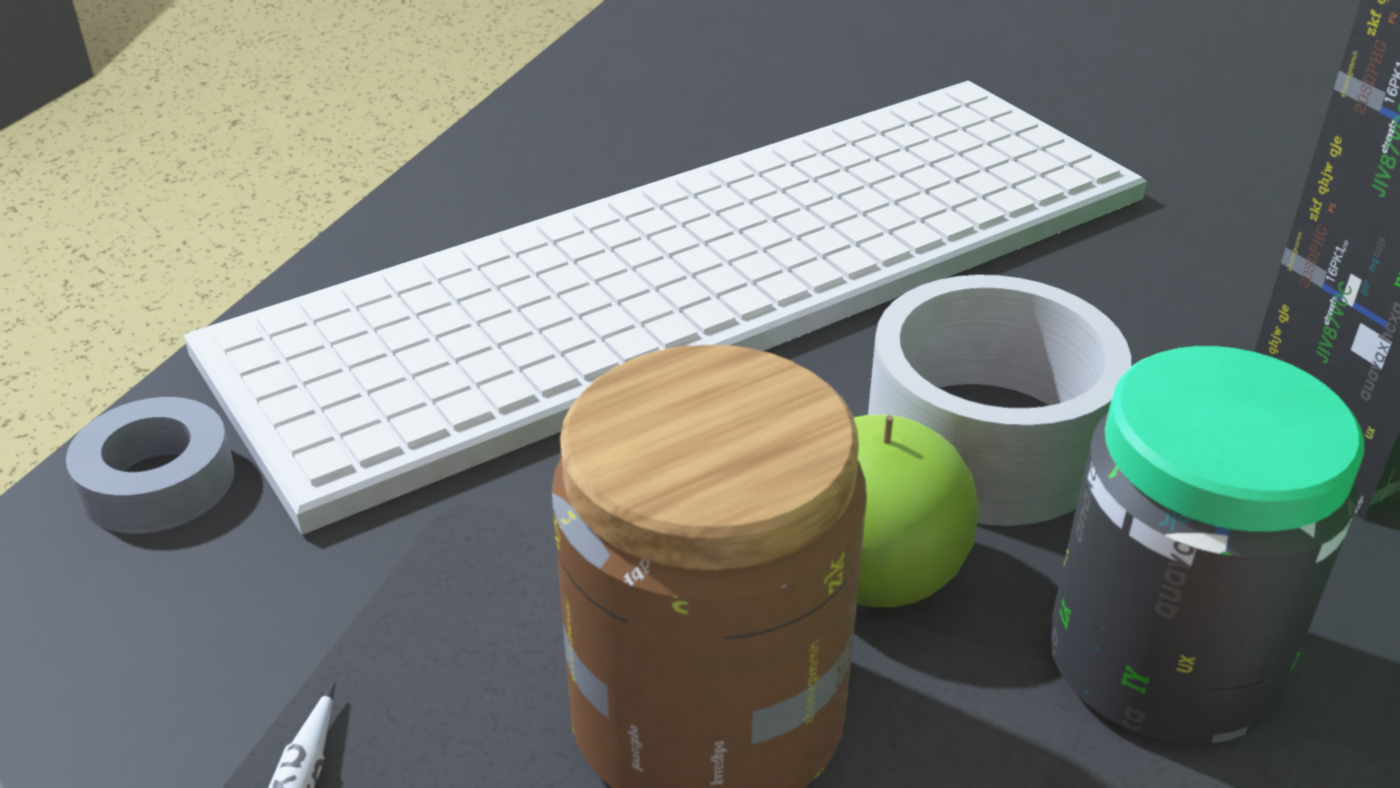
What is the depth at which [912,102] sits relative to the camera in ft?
2.461

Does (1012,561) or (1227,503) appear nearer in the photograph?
(1227,503)

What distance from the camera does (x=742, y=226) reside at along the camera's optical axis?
2.140ft

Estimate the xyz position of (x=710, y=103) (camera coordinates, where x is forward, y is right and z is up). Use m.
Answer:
(0.786, 0.006, 0.161)

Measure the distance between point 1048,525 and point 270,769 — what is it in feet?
0.923

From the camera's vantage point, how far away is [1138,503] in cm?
40.0

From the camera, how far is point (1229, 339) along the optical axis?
24.11 inches

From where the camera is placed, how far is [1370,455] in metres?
0.511

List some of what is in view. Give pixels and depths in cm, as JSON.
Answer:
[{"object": "jar", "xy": [1203, 541], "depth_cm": 38.9}]

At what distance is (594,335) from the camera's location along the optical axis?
0.590 metres

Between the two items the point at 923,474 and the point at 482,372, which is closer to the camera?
the point at 923,474

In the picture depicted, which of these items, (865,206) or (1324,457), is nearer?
(1324,457)

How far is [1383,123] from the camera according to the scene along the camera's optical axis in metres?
0.464

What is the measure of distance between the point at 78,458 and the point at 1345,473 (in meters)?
0.425

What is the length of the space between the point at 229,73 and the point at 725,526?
2.478 metres

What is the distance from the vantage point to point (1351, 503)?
40.2 cm

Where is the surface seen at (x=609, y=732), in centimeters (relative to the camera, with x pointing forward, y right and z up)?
(40.7, -2.6, -9.7)

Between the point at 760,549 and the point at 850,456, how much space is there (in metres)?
0.037
